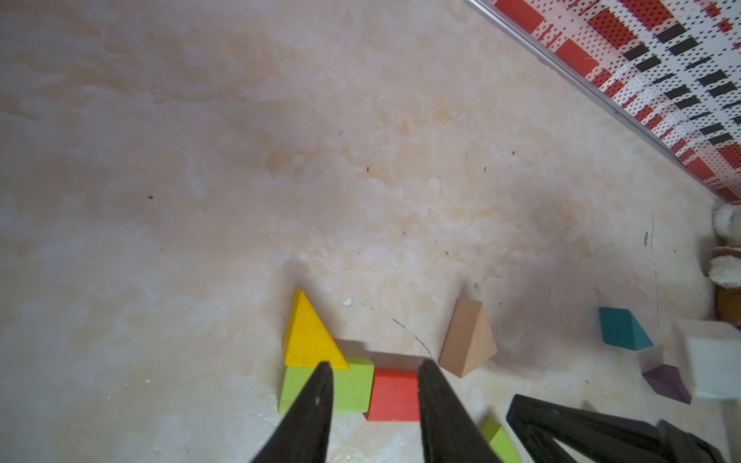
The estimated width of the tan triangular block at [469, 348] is 42 millimeters.
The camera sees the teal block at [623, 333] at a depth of 287 millimeters.
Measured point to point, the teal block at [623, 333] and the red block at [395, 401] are 280 millimeters apart.
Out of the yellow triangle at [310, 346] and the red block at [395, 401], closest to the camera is the yellow triangle.
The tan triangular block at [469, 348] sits 206 millimeters from the camera.
